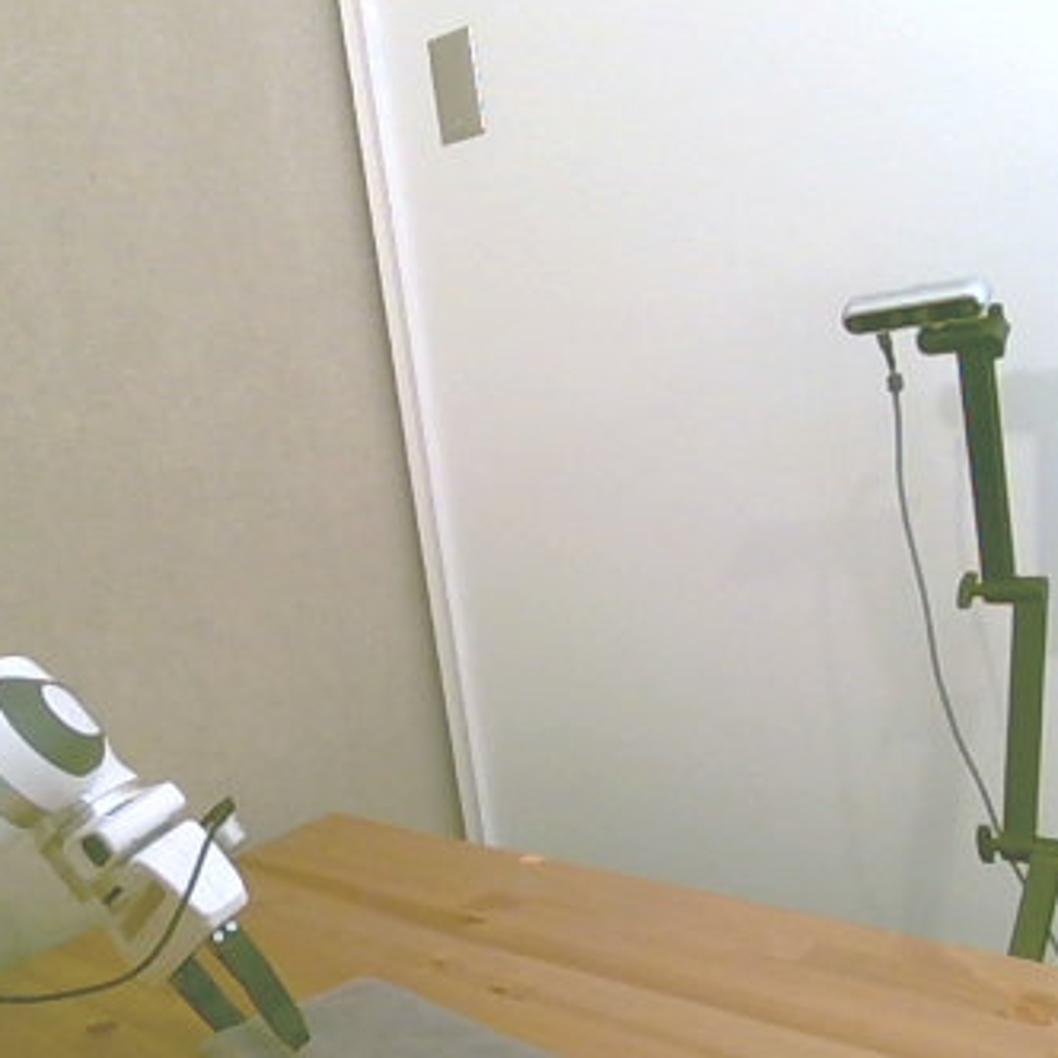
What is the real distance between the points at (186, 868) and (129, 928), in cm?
14.8
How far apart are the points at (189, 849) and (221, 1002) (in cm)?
16.5
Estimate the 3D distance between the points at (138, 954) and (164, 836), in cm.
15.7
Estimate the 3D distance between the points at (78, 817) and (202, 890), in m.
0.12
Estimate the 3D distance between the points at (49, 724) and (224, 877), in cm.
15.2
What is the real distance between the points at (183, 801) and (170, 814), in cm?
1.3
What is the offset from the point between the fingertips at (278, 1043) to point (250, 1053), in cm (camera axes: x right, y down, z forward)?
-2.7, 1.5, 2.8
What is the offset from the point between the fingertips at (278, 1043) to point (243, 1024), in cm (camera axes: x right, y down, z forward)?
-3.3, -0.4, 3.5
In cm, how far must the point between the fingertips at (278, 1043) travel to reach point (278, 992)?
5.9
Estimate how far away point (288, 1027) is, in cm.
87.3
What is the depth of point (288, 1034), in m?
0.87
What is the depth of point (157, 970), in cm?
94.7
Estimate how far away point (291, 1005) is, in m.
0.88
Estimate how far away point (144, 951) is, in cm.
94.3
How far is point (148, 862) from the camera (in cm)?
83.5
